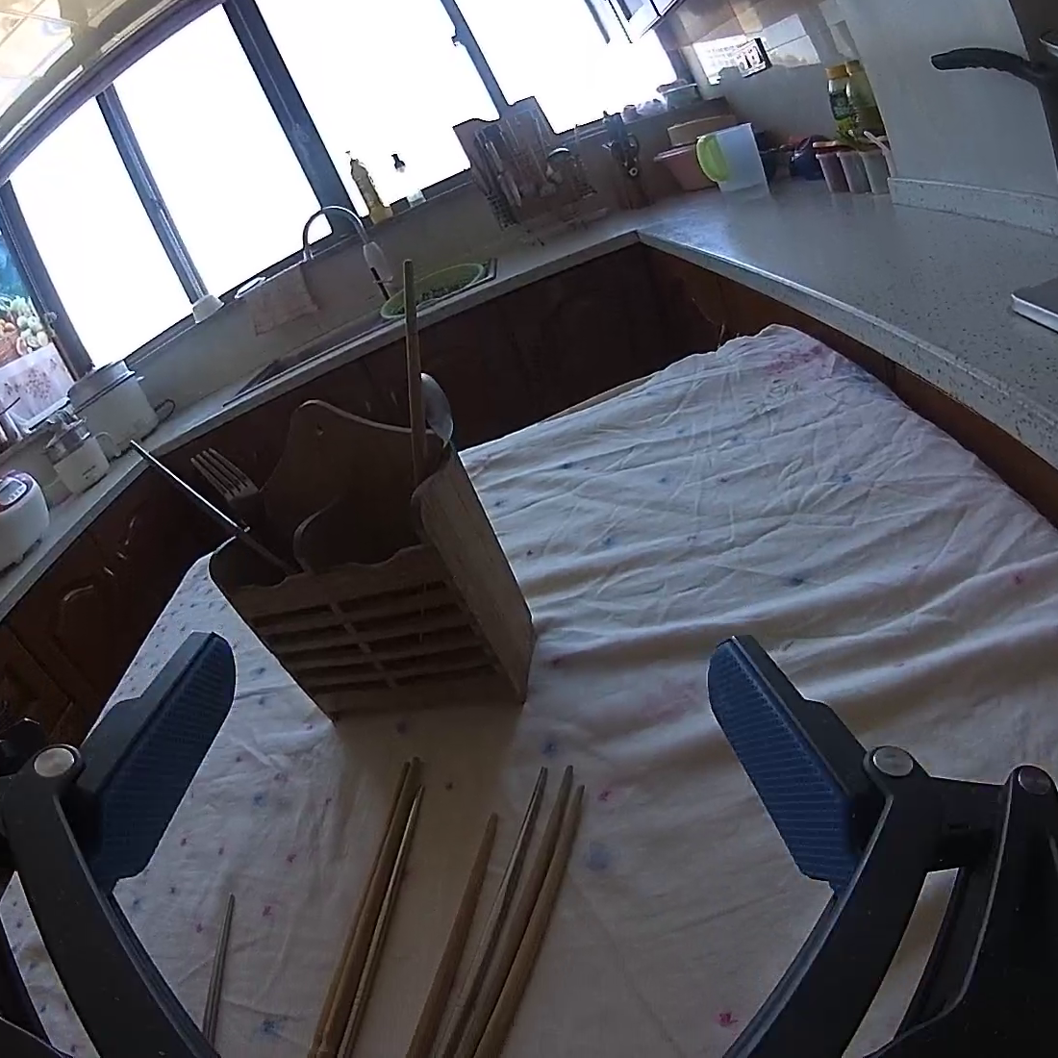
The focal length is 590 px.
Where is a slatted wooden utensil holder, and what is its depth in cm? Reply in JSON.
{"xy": [431, 621], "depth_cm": 29.9}
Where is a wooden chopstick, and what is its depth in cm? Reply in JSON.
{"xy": [398, 869], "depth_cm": 24.3}
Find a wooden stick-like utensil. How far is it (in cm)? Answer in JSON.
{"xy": [548, 891], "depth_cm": 20.5}
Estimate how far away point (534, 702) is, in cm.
31.3
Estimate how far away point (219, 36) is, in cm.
163.1
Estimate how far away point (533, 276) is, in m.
1.291
